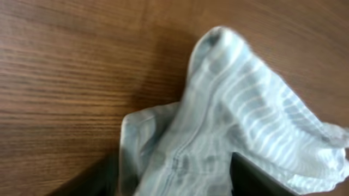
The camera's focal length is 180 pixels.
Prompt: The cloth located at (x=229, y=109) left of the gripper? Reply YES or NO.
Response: NO

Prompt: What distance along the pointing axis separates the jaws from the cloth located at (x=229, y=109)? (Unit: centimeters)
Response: 5.1 cm

